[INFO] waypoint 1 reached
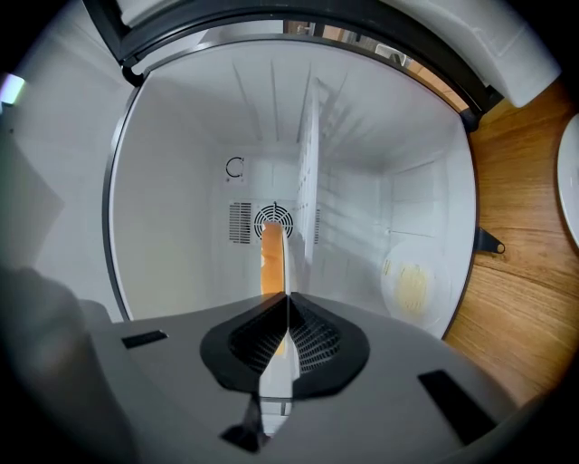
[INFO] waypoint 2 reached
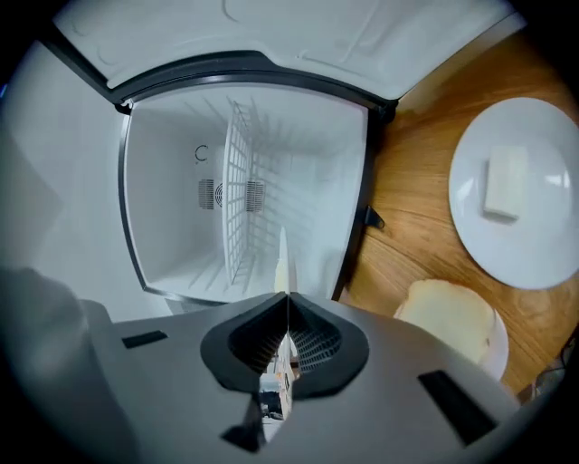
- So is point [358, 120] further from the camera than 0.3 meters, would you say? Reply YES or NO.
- NO
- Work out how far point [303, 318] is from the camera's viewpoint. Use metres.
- Approximately 0.085 meters
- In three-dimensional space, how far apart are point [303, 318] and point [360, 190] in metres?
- Approximately 0.208 meters
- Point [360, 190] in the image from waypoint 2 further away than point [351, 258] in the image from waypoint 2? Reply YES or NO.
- NO
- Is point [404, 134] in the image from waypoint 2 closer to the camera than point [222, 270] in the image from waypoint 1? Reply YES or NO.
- YES
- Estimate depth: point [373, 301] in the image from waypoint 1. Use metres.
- Approximately 0.277 meters
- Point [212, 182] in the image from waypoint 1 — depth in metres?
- Approximately 0.251 meters
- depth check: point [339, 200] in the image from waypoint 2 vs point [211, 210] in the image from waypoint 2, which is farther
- Point [211, 210] in the image from waypoint 2
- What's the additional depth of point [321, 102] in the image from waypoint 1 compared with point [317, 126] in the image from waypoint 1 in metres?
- Approximately 0.030 meters
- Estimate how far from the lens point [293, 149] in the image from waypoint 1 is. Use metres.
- Approximately 0.262 meters
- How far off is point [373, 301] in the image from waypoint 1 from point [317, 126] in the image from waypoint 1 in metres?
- Approximately 0.361 meters
